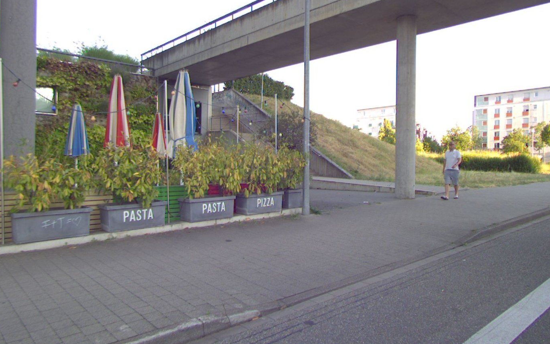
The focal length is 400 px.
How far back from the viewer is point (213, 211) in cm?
753

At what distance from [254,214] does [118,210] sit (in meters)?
2.89

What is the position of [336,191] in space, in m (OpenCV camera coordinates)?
(2.25, 0.69, 14.66)

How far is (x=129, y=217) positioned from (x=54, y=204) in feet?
3.71

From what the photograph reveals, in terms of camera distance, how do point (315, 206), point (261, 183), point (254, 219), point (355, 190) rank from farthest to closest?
1. point (355, 190)
2. point (315, 206)
3. point (261, 183)
4. point (254, 219)

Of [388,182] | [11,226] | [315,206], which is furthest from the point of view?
[388,182]

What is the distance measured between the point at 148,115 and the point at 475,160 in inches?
1114

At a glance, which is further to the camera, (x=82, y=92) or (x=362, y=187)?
(x=82, y=92)

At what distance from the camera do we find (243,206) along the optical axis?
8322 mm

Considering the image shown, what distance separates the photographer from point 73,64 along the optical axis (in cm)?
1836

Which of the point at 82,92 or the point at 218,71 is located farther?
the point at 218,71

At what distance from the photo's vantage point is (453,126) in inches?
2815

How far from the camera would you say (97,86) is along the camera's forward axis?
63.1 ft

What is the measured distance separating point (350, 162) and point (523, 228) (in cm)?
1397

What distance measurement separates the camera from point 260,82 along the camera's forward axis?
29.0m

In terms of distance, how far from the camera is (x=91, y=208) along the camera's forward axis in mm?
6652

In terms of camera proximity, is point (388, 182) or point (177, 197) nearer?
point (177, 197)

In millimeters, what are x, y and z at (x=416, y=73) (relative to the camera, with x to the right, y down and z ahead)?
(4371, -2944, 12347)

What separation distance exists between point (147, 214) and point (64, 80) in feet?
47.5

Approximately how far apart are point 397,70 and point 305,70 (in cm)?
490

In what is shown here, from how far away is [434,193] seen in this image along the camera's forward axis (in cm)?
1344

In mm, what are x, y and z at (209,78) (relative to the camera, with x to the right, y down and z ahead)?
(-3667, -5057, 22212)

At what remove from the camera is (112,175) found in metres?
6.36
